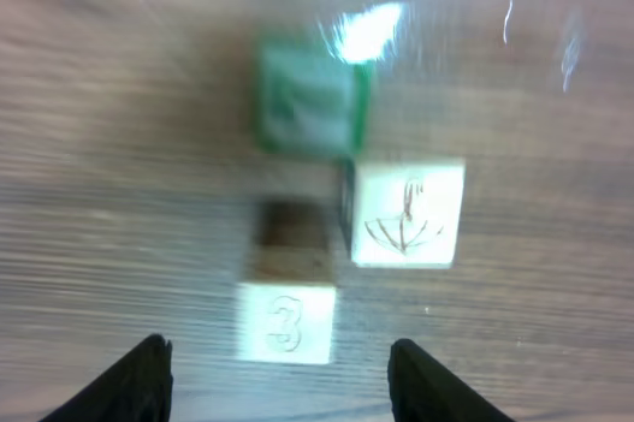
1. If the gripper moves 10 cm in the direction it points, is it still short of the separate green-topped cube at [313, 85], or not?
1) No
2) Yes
1
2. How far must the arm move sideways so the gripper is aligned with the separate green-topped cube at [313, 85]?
Right by 0.7 cm
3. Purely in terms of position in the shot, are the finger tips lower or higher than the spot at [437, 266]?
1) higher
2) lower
2
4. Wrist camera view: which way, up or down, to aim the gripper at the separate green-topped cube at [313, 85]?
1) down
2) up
2
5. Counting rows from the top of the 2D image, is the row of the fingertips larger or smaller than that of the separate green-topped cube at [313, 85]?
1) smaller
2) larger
2
